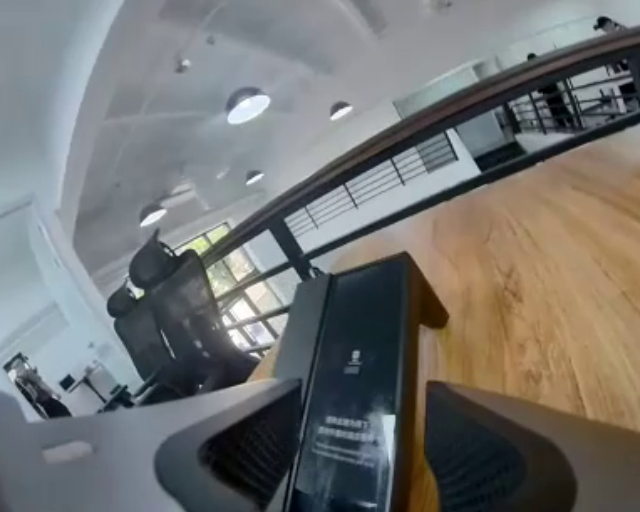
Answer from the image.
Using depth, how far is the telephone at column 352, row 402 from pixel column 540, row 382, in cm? 13.8
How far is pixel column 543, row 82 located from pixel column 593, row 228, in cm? 53.5
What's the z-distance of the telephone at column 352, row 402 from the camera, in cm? 14.6
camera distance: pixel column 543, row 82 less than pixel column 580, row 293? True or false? False.
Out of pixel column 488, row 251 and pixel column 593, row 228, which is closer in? pixel column 593, row 228
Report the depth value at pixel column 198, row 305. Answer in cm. 104.0
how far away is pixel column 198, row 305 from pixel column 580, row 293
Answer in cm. 117.4
